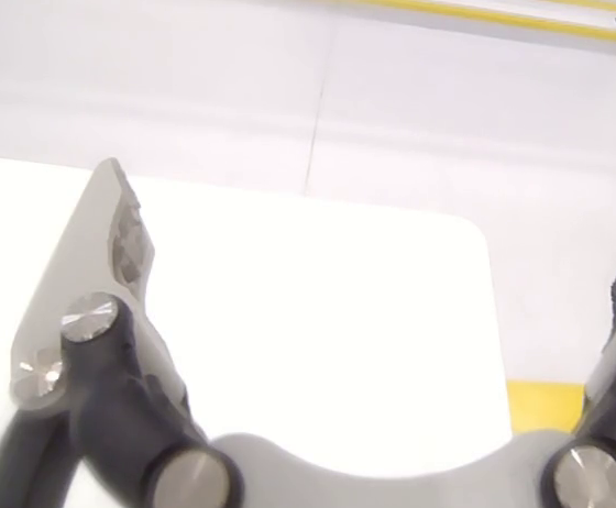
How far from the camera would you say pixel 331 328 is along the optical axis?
41.7 cm

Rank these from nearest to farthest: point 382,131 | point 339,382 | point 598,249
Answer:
point 339,382 < point 598,249 < point 382,131

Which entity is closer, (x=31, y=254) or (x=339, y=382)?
(x=339, y=382)

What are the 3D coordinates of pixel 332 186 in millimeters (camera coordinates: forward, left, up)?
(1333, -56, 164)

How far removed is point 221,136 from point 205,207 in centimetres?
99.3

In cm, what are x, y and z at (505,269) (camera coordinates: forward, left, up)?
(119.6, -44.6, -4.6)

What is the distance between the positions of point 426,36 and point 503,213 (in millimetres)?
789

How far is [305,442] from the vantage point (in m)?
0.37

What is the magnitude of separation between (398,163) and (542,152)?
434 millimetres

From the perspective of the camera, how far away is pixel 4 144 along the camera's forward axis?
1404 mm

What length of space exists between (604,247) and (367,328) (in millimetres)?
1067

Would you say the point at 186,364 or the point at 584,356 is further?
the point at 584,356

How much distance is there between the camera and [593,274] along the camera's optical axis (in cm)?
119.2

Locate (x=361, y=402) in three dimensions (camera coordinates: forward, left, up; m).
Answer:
(0.385, -0.037, -0.099)

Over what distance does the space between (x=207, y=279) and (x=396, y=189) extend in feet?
3.12

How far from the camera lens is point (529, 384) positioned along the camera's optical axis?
1071mm

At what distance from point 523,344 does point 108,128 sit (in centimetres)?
114.8

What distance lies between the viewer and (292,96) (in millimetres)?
1526

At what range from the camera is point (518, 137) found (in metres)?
1.44

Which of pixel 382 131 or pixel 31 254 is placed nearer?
pixel 31 254

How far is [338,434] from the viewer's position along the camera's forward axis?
374mm

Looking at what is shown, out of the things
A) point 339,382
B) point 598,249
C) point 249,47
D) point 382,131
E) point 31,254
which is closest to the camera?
point 339,382

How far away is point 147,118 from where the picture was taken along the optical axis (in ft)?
4.81
